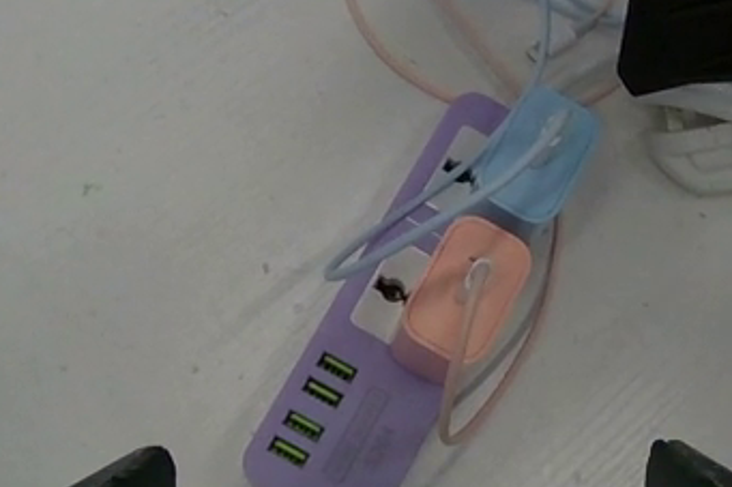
> Left or right of the claw is the purple power strip at pixel (346, 481)?
left
> From the fingertips, how far forward (along the gripper axis) is the purple power strip at pixel (346, 481)? Answer in millimetres. Digits only.
59
